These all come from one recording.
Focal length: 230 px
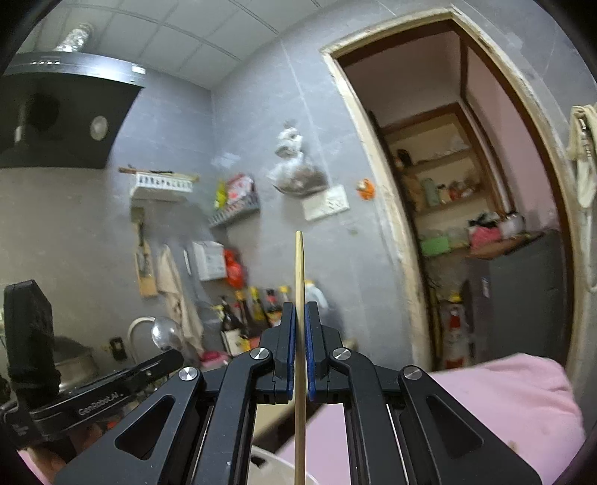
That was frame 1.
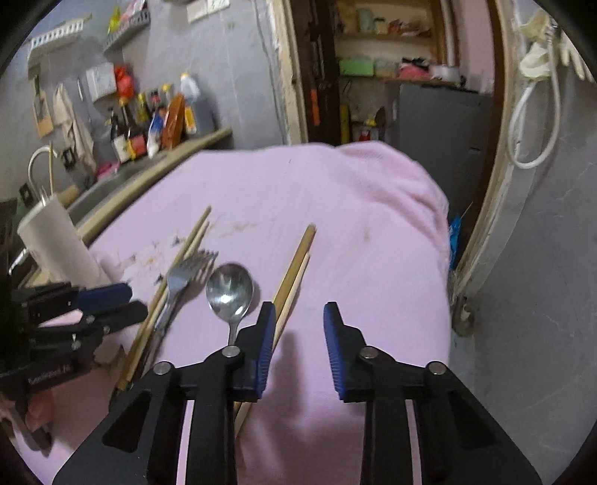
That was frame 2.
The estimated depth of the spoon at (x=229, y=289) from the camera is 162 mm.
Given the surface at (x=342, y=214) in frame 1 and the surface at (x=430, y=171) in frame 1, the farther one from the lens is the surface at (x=430, y=171) in frame 1.
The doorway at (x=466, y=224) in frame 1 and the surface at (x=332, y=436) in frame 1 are 1935 mm apart.
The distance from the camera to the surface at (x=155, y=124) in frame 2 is 605 mm.
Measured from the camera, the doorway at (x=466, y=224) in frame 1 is 1540 mm away.
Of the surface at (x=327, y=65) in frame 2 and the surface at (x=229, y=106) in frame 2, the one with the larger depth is the surface at (x=327, y=65) in frame 2.
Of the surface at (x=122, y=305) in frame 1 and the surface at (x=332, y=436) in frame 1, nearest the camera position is the surface at (x=332, y=436) in frame 1.
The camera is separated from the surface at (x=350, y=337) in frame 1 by 780 mm.
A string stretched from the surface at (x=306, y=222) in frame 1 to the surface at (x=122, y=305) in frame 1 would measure 750 mm.
